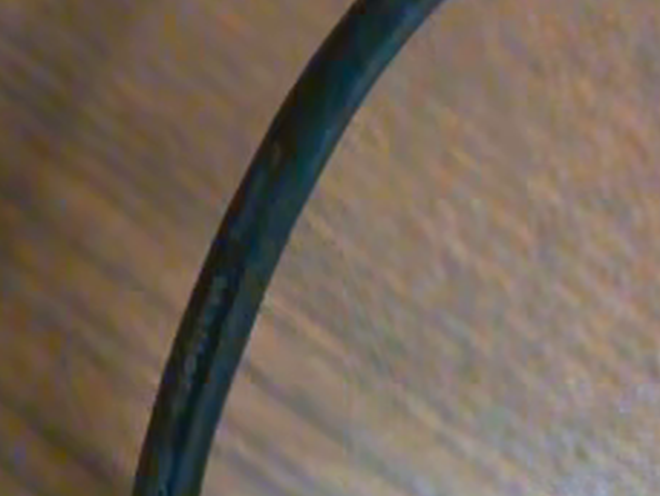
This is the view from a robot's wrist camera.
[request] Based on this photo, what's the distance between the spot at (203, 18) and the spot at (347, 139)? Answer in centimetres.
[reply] I'd say 1.9 centimetres.
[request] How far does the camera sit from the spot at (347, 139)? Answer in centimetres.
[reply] The spot at (347, 139) sits about 10.1 centimetres away.
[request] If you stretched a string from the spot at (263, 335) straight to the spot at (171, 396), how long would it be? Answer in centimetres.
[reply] Close to 1.2 centimetres.
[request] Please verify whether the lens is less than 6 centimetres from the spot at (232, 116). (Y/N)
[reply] N
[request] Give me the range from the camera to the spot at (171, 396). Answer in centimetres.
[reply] It's about 9.5 centimetres away.
